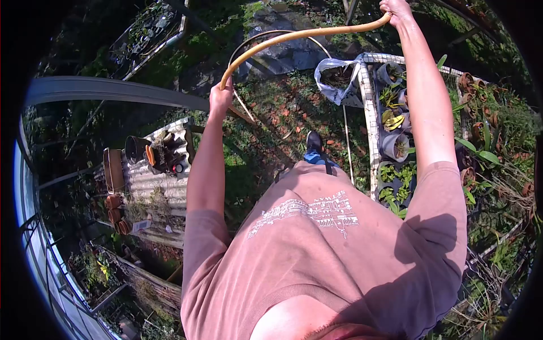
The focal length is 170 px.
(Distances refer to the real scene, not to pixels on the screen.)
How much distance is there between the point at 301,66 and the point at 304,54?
10.9 centimetres

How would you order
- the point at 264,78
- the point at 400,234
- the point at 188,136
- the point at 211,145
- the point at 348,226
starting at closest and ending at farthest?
1. the point at 400,234
2. the point at 348,226
3. the point at 211,145
4. the point at 188,136
5. the point at 264,78

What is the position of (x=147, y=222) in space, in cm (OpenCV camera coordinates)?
(-112.2, 41.0, 110.0)

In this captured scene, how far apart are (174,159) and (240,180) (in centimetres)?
68.1

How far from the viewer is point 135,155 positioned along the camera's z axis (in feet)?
2.836

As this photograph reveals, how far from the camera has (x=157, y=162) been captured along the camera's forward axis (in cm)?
85.3

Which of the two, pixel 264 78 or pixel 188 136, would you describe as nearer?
pixel 188 136

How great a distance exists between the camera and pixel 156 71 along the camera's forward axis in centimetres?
136.0

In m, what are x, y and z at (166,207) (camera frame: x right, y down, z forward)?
(-0.819, 0.236, 1.029)

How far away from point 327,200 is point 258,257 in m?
0.193

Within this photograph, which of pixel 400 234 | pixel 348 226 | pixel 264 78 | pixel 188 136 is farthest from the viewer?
pixel 264 78

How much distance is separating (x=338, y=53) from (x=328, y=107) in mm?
478

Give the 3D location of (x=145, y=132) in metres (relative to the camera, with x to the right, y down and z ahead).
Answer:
(-1.654, -0.499, 1.584)

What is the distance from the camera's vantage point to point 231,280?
196 mm

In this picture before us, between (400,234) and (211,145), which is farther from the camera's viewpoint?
(211,145)

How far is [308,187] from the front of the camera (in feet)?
1.379

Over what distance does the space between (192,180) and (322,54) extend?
133.3 centimetres

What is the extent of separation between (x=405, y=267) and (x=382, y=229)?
3.22 inches

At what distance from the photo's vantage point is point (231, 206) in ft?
5.118

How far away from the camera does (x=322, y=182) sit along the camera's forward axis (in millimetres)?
418

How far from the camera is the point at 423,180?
20.1cm

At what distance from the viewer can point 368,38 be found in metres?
0.993
